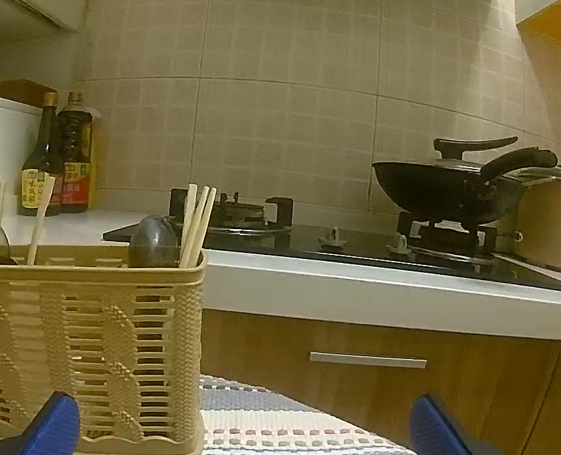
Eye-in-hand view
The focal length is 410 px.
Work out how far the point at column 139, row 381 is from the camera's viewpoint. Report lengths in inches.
Around 9.2 in.

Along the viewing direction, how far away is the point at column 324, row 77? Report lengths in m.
Roughly 0.978 m from the viewpoint.

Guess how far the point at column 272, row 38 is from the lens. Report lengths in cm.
About 96.4 cm.

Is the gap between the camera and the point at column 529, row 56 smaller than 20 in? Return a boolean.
false

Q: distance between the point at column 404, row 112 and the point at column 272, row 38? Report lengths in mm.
Around 379 mm, point to point.

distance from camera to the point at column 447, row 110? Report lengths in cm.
Depth: 99.0 cm.

